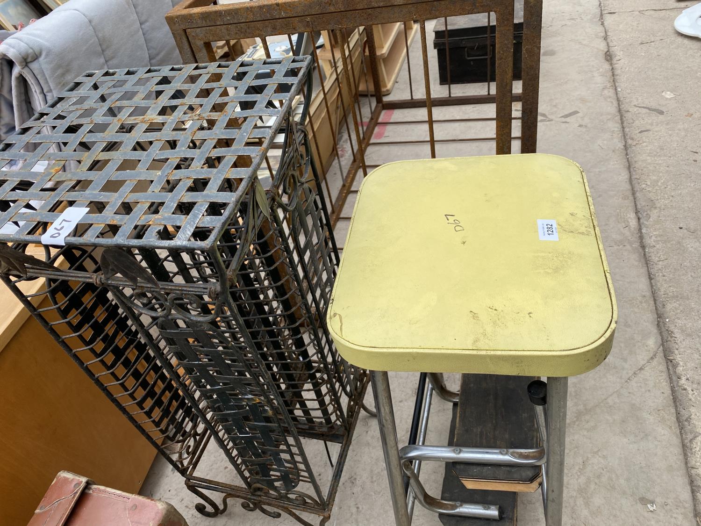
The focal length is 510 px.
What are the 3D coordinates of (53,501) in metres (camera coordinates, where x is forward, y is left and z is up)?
(1.24, 0.72, -0.58)

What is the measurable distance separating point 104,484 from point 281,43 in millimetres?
2507

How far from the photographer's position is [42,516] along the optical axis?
4.01ft

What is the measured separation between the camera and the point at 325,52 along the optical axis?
3168 mm

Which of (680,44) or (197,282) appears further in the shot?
(680,44)

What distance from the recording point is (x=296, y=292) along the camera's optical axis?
3.93ft

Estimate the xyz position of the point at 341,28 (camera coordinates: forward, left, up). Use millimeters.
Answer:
(1295, 22, 594)

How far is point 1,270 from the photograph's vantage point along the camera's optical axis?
3.20 ft

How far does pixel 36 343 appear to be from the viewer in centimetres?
139

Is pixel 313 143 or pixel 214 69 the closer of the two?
pixel 214 69

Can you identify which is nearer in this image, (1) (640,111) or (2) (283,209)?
(2) (283,209)

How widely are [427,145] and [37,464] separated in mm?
2471

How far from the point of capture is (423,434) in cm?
146

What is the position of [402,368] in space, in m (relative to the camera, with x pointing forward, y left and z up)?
(0.84, -0.08, -0.17)

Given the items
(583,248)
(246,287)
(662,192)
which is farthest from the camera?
(662,192)

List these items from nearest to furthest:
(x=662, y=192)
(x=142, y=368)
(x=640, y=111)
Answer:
1. (x=142, y=368)
2. (x=662, y=192)
3. (x=640, y=111)

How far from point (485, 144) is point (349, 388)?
6.26 ft

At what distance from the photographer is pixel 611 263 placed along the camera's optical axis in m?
2.20

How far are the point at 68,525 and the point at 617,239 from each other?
2.28 meters

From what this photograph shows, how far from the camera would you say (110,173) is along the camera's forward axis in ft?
2.94

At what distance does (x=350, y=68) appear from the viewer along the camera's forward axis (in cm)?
317

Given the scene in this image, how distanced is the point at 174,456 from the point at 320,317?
100 centimetres

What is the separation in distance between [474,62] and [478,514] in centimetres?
295
